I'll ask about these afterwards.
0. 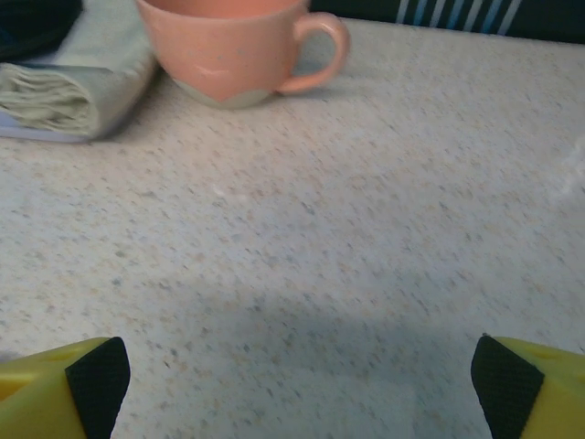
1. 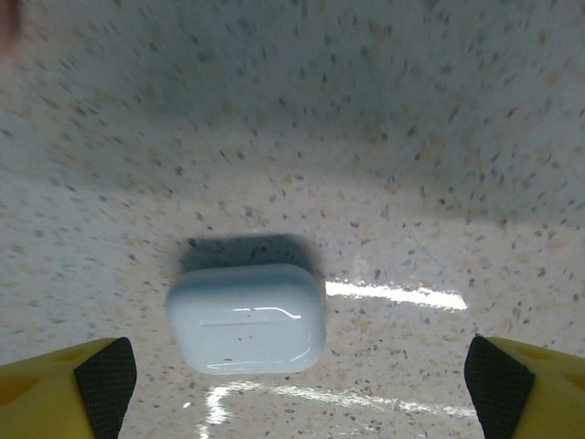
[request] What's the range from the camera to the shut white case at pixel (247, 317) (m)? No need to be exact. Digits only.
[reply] 0.13
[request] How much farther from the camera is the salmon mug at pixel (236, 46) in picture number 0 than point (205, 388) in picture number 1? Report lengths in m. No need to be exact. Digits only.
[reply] 0.05
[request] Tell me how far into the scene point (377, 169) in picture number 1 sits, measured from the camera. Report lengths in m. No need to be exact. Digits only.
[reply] 0.12
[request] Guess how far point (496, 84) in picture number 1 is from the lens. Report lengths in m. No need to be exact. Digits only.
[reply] 0.11
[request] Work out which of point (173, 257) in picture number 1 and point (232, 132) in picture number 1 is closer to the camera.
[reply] point (232, 132) in picture number 1
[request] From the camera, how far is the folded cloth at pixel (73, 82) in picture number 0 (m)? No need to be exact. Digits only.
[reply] 0.20
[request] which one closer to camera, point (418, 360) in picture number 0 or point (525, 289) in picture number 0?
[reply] point (418, 360) in picture number 0
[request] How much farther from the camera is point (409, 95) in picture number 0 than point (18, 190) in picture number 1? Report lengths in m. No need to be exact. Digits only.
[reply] 0.16
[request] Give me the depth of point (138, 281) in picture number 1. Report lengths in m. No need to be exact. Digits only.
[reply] 0.15
